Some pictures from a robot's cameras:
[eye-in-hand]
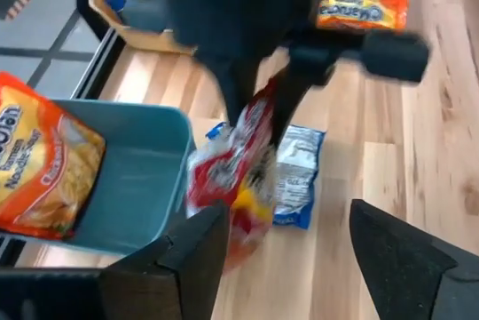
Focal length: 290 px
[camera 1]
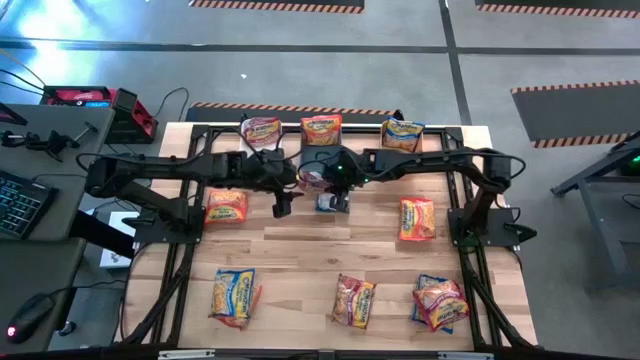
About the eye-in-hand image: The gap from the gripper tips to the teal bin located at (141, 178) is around 27.7 centimetres.
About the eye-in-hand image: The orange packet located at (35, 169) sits 27.9 centimetres from the camera.
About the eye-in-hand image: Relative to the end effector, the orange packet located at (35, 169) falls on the left.
